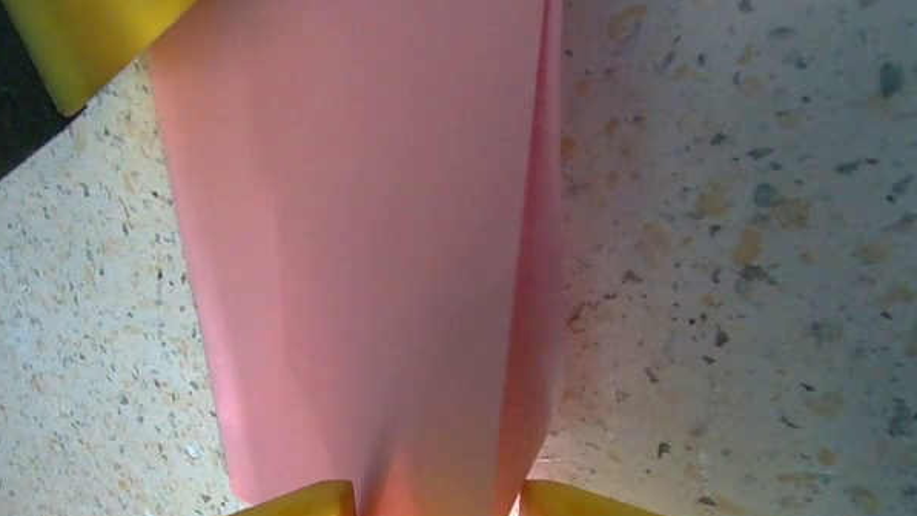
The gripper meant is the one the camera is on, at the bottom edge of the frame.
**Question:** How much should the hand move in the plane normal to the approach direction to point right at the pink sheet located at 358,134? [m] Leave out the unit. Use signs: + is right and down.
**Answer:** [-0.013, -0.051]

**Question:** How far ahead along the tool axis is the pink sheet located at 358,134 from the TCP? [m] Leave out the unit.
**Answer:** 0.031

